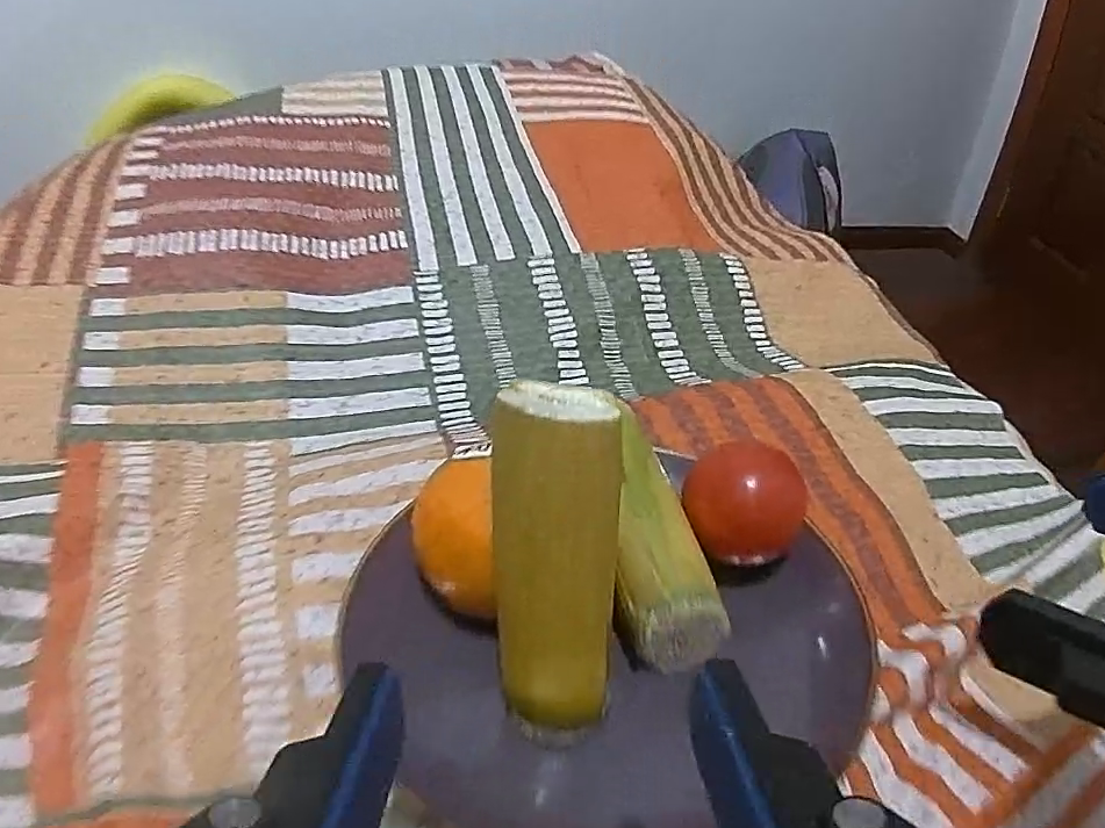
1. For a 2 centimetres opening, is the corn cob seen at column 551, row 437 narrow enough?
No.
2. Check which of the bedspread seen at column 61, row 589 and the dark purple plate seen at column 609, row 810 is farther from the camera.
The bedspread.
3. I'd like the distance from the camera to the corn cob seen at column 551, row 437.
18.6 centimetres.
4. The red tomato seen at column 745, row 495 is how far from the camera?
26.0 centimetres.
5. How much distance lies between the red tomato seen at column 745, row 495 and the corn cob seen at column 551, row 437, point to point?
10.5 centimetres.
